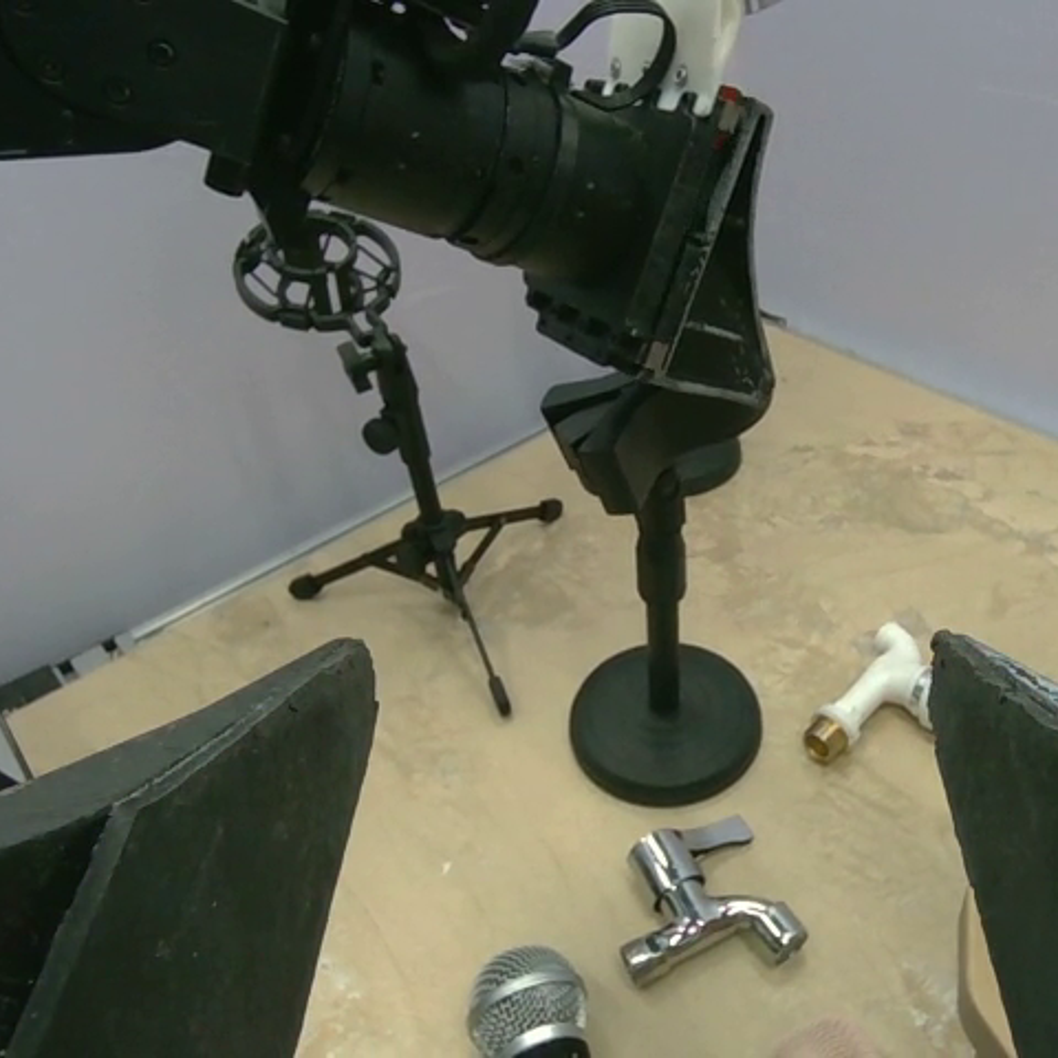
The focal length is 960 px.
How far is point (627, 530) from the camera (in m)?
0.70
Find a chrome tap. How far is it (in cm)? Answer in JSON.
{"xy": [664, 858], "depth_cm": 45.7}
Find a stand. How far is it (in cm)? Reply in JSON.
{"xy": [664, 715], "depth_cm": 54.1}
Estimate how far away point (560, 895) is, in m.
0.48
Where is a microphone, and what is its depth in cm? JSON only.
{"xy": [527, 1003], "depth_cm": 38.8}
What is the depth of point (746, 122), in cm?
31.1
